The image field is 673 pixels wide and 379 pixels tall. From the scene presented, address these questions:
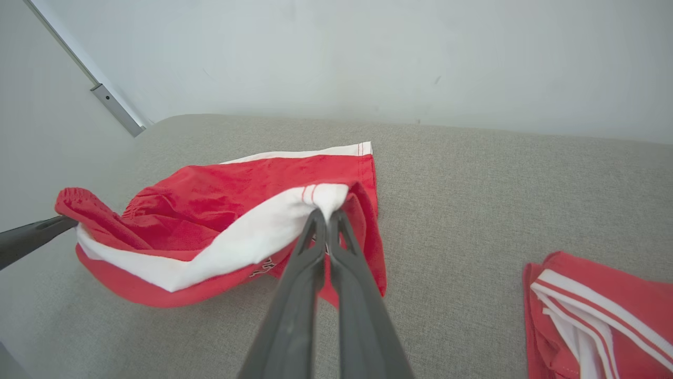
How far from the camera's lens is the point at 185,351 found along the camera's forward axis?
232 mm

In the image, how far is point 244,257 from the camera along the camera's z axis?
0.429ft

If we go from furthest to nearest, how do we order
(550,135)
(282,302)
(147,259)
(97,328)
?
1. (550,135)
2. (97,328)
3. (147,259)
4. (282,302)

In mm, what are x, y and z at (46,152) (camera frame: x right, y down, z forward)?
(-786, -102, 663)

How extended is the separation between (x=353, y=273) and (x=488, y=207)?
0.786 ft

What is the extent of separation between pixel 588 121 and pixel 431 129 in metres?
0.270

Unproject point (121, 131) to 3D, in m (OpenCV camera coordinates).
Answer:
(-0.723, -0.197, 0.853)

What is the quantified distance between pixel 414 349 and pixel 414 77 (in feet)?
1.407

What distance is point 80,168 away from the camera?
732mm

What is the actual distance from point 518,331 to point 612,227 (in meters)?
0.141

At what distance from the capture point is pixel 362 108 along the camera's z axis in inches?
21.70

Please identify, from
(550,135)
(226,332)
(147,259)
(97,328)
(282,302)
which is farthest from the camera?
(550,135)

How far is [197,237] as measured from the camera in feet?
0.903

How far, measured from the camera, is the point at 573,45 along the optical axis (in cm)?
33.7

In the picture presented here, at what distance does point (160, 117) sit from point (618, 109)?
3.869ft

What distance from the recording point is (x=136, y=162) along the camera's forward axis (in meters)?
0.463

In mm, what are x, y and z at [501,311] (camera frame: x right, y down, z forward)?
(130, 95, 196)

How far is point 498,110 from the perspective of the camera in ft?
1.454

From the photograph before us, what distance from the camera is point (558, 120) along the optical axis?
16.31 inches

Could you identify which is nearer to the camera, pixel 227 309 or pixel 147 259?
pixel 147 259

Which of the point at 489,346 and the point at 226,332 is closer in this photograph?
the point at 489,346

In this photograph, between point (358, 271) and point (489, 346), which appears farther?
point (489, 346)

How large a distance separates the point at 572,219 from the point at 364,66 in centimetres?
39.7
